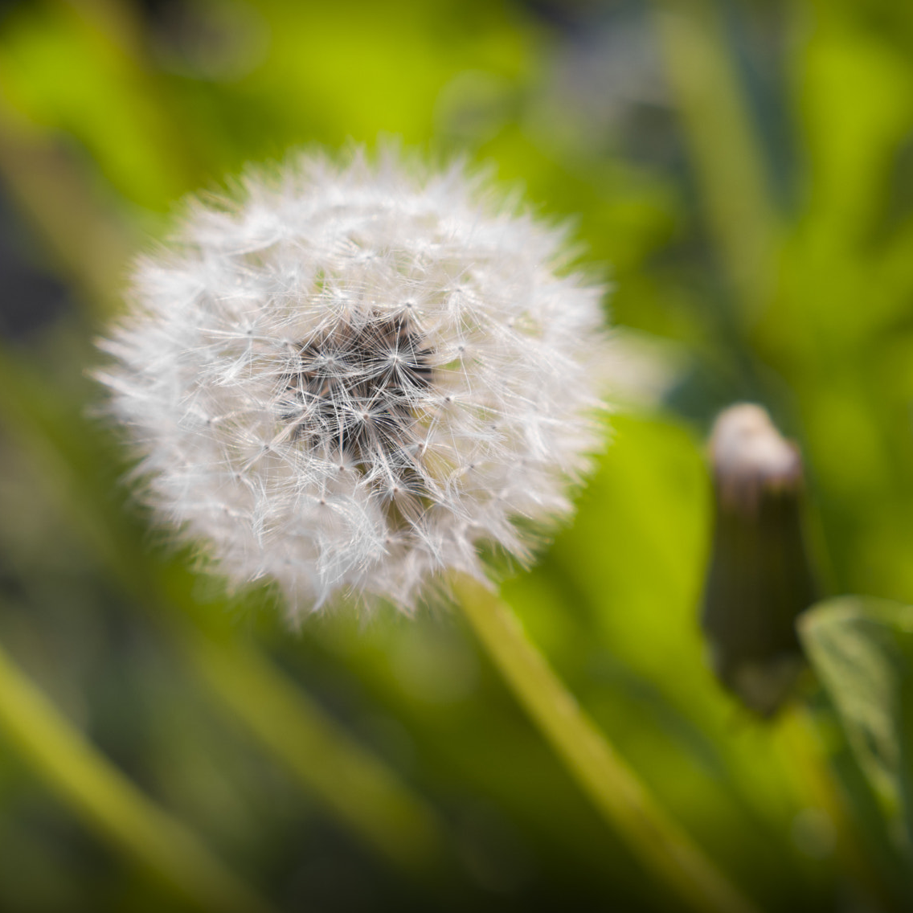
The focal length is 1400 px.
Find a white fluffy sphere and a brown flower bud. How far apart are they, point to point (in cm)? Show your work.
White fluffy sphere: pixel (358, 379), depth ≈ 11.5 cm
Brown flower bud: pixel (757, 558), depth ≈ 12.6 cm
Gap in the image plane ≈ 3.9 cm
Depth gap = 12.6 - 11.5 = 1.1 cm
Distance = √(gap in the image plane² + depth gap²) = √(3.9² + 1.1²) = 4.1 cm
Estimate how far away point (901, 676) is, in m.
0.134
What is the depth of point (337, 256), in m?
0.117
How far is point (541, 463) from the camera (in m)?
0.116
